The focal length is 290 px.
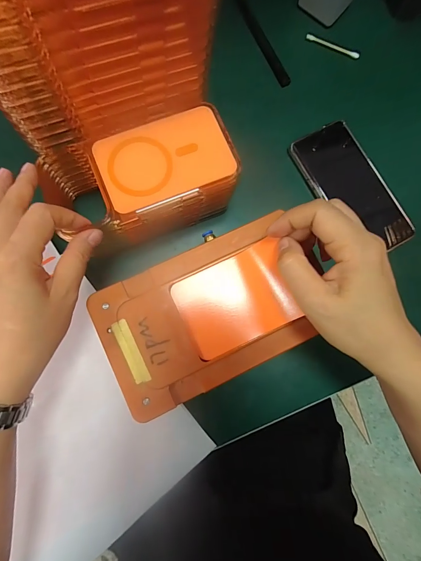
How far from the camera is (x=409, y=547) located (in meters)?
0.967

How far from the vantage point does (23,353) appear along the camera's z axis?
187 millimetres

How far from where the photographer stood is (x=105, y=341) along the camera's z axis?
0.245 m

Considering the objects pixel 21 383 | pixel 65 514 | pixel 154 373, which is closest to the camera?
pixel 21 383

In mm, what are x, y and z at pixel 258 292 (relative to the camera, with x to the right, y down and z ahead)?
(42, 10, 255)

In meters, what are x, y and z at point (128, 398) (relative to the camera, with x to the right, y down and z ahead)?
(-0.066, 0.096, 0.238)

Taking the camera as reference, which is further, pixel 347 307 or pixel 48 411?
pixel 48 411

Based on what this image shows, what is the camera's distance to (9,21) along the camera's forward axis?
16.1cm

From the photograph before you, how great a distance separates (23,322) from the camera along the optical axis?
0.186 meters

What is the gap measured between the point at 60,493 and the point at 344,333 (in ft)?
0.976

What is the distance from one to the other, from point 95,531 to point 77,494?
3.7cm

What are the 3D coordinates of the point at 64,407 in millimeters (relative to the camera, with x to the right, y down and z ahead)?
(-143, 124, 286)

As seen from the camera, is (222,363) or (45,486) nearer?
(222,363)

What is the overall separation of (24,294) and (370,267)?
219 mm

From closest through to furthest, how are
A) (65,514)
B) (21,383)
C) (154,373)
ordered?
(21,383) < (154,373) < (65,514)

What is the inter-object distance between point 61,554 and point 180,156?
14.84 inches

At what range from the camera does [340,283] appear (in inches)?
7.70

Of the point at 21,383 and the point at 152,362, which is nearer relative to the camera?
the point at 21,383

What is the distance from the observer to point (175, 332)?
240mm

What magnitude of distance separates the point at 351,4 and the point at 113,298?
1.581ft

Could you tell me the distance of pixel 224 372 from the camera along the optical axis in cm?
24.9

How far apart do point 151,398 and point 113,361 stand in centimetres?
4.3

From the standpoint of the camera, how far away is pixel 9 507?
0.212m
